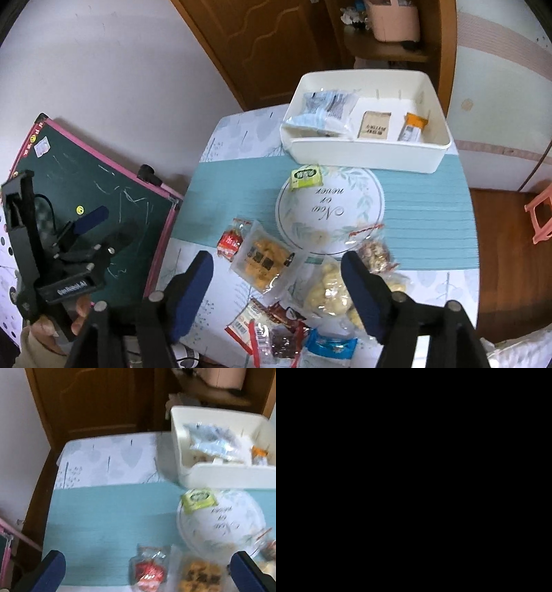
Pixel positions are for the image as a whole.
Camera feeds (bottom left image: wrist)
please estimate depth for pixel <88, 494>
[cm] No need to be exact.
Looks like 44 cm.

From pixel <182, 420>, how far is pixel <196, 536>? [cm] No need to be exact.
Roughly 35 cm in a straight line.

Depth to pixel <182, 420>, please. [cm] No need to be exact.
Roughly 55 cm.

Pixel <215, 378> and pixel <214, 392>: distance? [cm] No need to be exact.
Around 7 cm.

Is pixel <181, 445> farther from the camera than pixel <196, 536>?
yes

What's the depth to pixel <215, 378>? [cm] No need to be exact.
Roughly 72 cm.

